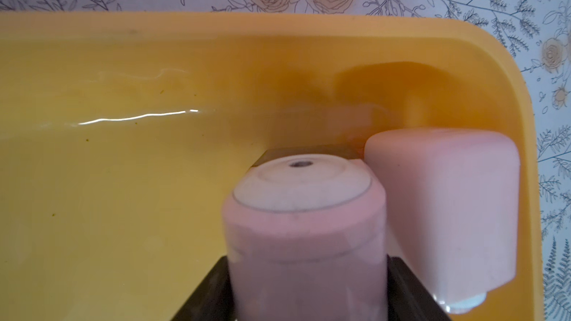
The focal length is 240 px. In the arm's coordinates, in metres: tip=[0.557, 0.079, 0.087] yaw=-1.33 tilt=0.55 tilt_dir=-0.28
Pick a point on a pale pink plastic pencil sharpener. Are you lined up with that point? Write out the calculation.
Pale pink plastic pencil sharpener: at (304, 241)
Spot straight below the gripper: (277, 218)
Offset right in the image ≈ -0.011 m (as if seen from straight overhead; perspective puts the point's pixel right of the landing spot)
Offset up in the image ≈ 0.024 m (as if seen from straight overhead; perspective puts the point's pixel below the landing spot)
Image right, in the arm's axes = (cos(yaw), sin(yaw)) = (cos(-1.33), sin(-1.33)) = (0.238, -0.971)
Image up, in the arm's axes = (-sin(yaw), cos(yaw)) = (0.971, 0.238)
Move = offset right × image right + offset up × image up = -0.011 × (0.238, -0.971) + 0.024 × (0.971, 0.238) = (0.021, 0.016) m
New position = tip + move = (0.557, 0.079) + (0.021, 0.016) = (0.578, 0.095) m
Length of the move = √(0.021² + 0.016²) = 0.026 m
Lined up (within 0.02 m)? 0.026 ≥ 0.02, so no
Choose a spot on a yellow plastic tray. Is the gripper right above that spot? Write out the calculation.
Yellow plastic tray: at (188, 23)
Spot straight below the gripper: (277, 218)
Offset right in the image ≈ -0.042 m
Offset up in the image ≈ 0.083 m
Image right, in the arm's axes = (cos(yaw), sin(yaw)) = (cos(-1.33), sin(-1.33)) = (0.238, -0.971)
Image up, in the arm's axes = (-sin(yaw), cos(yaw)) = (0.971, 0.238)
Move = offset right × image right + offset up × image up = -0.042 × (0.238, -0.971) + 0.083 × (0.971, 0.238) = (0.071, 0.061) m
New position = tip + move = (0.557, 0.079) + (0.071, 0.061) = (0.628, 0.140) m
Length of the move = √(0.071² + 0.061²) = 0.094 m
Lined up (within 0.02 m)? 0.094 ≥ 0.02, so no
